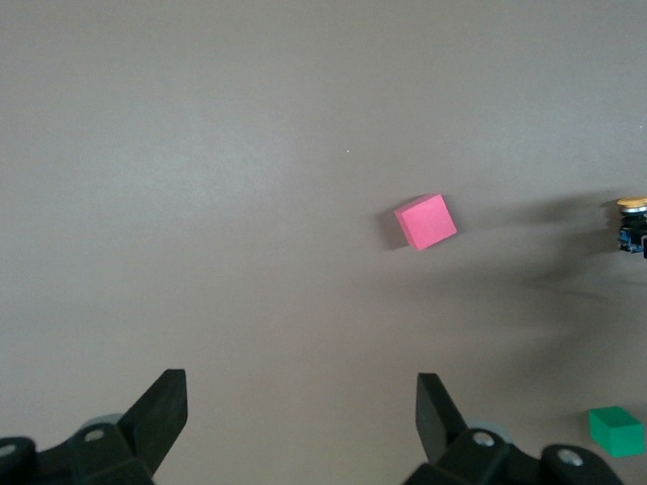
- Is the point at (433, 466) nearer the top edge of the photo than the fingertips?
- No.
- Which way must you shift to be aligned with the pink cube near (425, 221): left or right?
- Right.
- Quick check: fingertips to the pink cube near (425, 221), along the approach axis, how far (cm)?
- 38.2cm.
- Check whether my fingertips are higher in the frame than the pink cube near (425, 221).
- No.
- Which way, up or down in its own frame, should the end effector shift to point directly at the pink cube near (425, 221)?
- Up.
